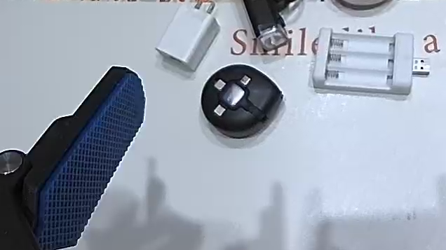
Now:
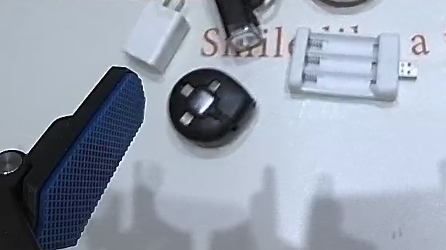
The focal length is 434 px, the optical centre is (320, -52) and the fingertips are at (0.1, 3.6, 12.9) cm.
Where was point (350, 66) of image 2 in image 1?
[368, 63]
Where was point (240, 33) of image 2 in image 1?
[268, 33]
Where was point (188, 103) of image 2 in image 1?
[221, 97]
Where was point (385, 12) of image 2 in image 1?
[400, 14]
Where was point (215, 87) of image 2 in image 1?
[246, 82]
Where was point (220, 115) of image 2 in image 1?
[250, 107]
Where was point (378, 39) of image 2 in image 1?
[394, 38]
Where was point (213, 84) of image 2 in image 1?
[244, 79]
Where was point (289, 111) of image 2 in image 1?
[313, 104]
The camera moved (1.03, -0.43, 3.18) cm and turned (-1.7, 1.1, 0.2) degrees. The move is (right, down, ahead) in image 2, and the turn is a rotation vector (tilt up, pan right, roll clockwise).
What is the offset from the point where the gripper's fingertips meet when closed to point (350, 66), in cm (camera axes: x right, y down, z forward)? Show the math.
In image 1: (368, 63)
Lens distortion: small
Without the rotation = (368, 63) rotated by (1.7, -1.1, -0.2) degrees = (360, 49)
Disparity in y = 49 - 66 = -17 px
Pixels from centre = 49 - (-52) = 101 px
Depth = (focal length * move down - pixels from centre * move ahead) / disparity = (434 * (-0.43) - 101 * 3.18) / (-17) = (-186.62 - 321.18) / (-17) = -507.8 / (-17) = 29.9 cm
Right of the camera ≈ 2.1 cm
Down from the camera ≈ 8.4 cm
Offset = (right, down, depth) - fingertips = (2.1, 8.4, 29.9) - (0.1, 3.6, 12.9) = (2.0, 4.8, 17.0) cm
Between the fingers? no
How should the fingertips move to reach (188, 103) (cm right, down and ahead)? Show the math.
In image 1: (221, 97)
Lens distortion: too large to triangulate
Depth by eye ≈ 26.9 cm
Right of the camera ≈ -8.9 cm
Down from the camera ≈ 10.5 cm
Offset = (right, down, depth) - fingertips = (-8.9, 10.5, 26.9) - (0.1, 3.6, 12.9) = (-9.0, 6.9, 14.0) cm
Between the fingers? no
